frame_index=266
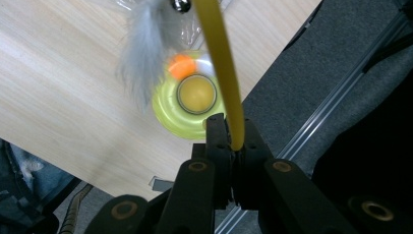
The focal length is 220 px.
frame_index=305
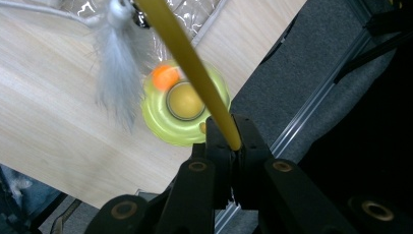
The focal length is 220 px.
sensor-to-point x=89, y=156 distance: 37.0cm
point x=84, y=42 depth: 33.5cm
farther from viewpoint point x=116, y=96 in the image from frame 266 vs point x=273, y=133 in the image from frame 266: point x=273, y=133 in the image from frame 266
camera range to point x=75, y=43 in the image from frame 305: 33.3cm
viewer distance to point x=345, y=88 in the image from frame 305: 124.8cm
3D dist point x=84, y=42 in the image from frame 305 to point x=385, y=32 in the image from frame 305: 143.6cm
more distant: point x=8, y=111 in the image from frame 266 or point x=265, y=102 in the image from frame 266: point x=265, y=102 in the image from frame 266
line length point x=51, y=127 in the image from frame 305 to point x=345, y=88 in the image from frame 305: 138.5cm
